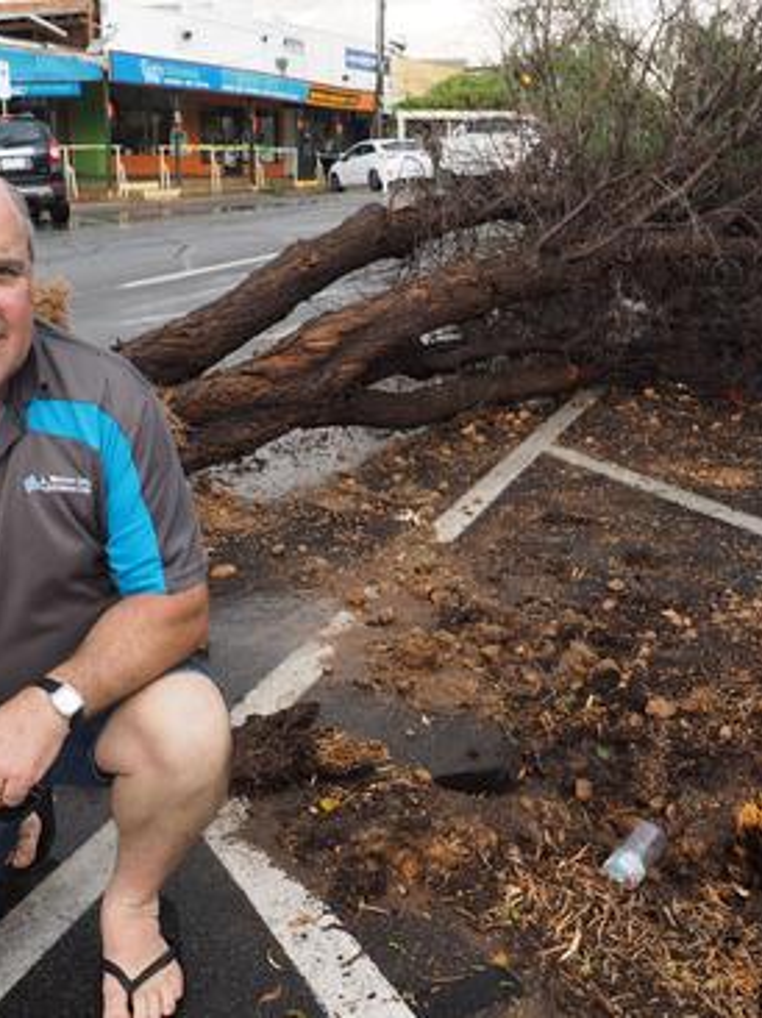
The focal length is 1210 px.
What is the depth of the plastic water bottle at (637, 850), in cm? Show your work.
Edges: (660, 825), (614, 883)
Physical size ≈ 16.3 cm
Size in the image = √((660 − 614)² + (883 − 825)²) = 74 px
Distance from the camera = focal length × physical size / size in the image = 1210 × 16.3 / 74 = 266.5 cm
